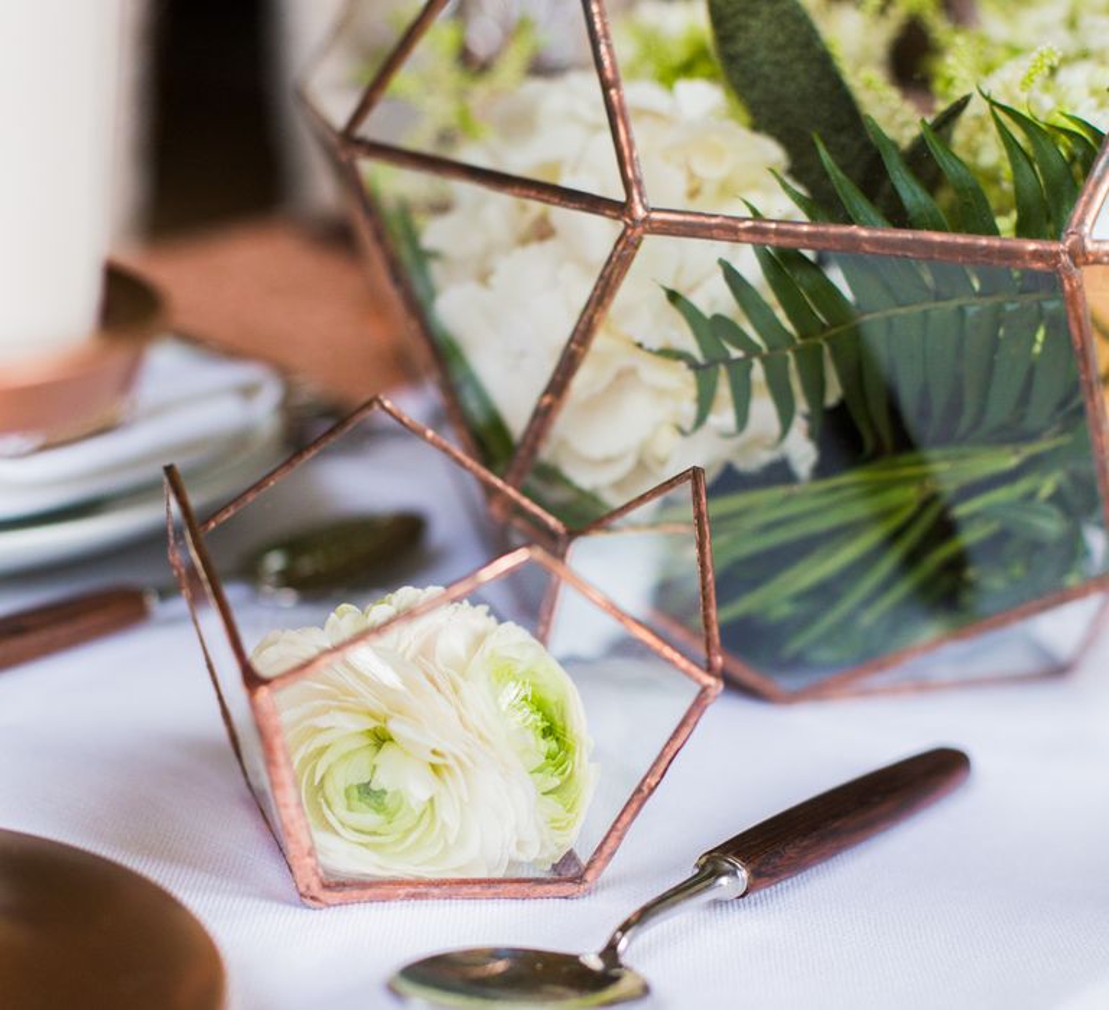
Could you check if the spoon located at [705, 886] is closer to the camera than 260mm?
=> Nope
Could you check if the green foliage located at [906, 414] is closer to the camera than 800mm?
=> Yep
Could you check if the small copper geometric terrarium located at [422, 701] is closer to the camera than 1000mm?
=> Yep
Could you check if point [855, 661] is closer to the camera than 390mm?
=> Nope
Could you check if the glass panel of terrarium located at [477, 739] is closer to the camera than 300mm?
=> Nope
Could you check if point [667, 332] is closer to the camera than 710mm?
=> Yep
